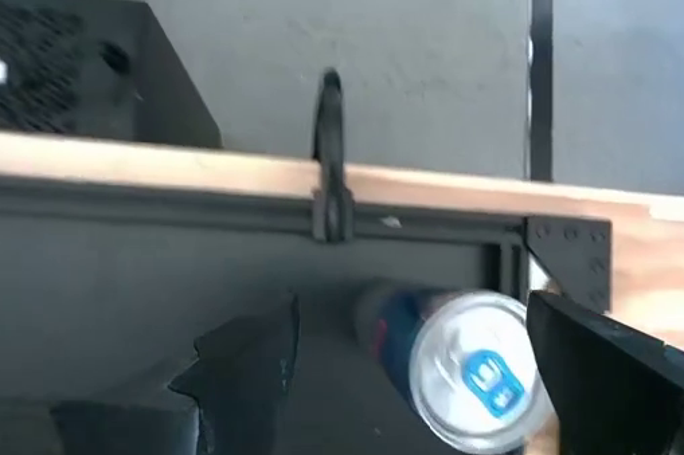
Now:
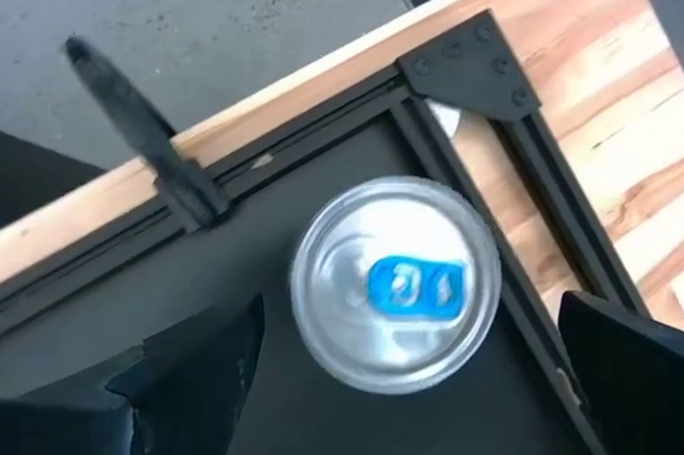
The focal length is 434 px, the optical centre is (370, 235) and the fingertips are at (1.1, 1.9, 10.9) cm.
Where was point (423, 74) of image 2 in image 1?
[540, 237]
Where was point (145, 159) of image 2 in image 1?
[325, 171]
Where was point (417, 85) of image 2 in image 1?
[531, 241]
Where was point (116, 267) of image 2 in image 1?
[243, 226]
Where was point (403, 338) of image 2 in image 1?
[465, 410]
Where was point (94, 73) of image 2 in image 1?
[337, 101]
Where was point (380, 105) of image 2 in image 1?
[495, 237]
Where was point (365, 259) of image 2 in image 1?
[472, 340]
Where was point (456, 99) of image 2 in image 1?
[551, 268]
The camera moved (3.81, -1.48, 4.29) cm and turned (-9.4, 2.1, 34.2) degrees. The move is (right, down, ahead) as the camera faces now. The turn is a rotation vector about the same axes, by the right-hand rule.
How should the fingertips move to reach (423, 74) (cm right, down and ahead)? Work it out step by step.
Match in image 1: (540, 237)
Lens distortion: small
Without the rotation = (540, 237) rotated by (9.4, -2.1, -34.2) degrees = (478, 76)
Parallax in x = 478 − 423 = 55 px
Pixels from centre = 478 − 370 = 108 px
Depth = (focal length × move right − pixels from centre × move ahead) ÷ parallax = (434 × 3.81 − 108 × 4.29) ÷ 55 = (1653.54 − 463.32) ÷ 55 = 1190.22 ÷ 55 = 21.6 cm
Right of the camera = (x − centre x) × depth ÷ focal length = (423 − 370) × 21.6 ÷ 434 = 2.6 cm
Down from the camera = (y − centre y) × depth ÷ focal length = (74 − 235) × 21.6 ÷ 434 = -8.0 cm
Offset = (right, down, depth) − fingertips = (2.6, -8.0, 21.6) − (1.1, 1.9, 10.9) = (1.5, -9.9, 10.7) cm
Between the fingers? no
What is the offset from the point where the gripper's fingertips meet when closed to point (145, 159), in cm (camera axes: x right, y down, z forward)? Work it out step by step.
Match in image 1: (325, 171)
Lens distortion: small
Without the rotation = (325, 171) rotated by (9.4, -2.1, -34.2) degrees = (258, 143)
Parallax in x = 258 − 145 = 113 px
Pixels from centre = 258 − 370 = -112 px
Depth = (focal length × move right − pixels from centre × move ahead) ÷ parallax = (434 × 3.81 − (-112) × 4.29) ÷ 113 = (1653.54 − (-480.48)) ÷ 113 = 2134.02 ÷ 113 = 18.9 cm
Right of the camera = (x − centre x) × depth ÷ focal length = (145 − 370) × 18.9 ÷ 434 = -9.8 cm
Down from the camera = (y − centre y) × depth ÷ focal length = (159 − 235) × 18.9 ÷ 434 = -3.3 cm
Offset = (right, down, depth) − fingertips = (-9.8, -3.3, 18.9) − (1.1, 1.9, 10.9) = (-10.9, -5.2, 8.0) cm
Between the fingers? no
